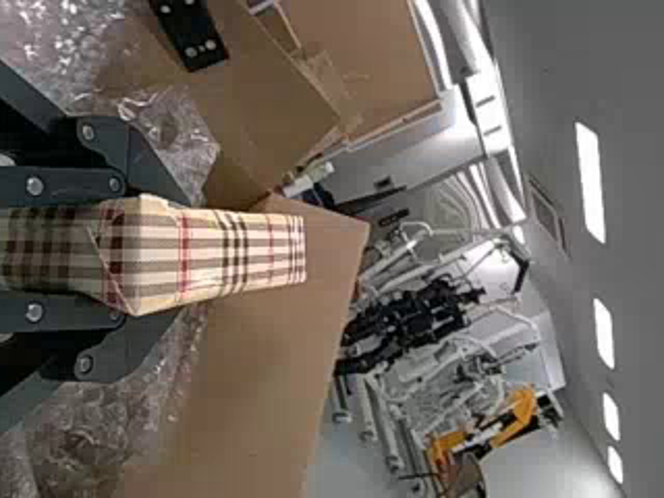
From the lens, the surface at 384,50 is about 12 ft away.
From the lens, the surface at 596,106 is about 11 ft away.
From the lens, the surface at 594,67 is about 10 ft away.
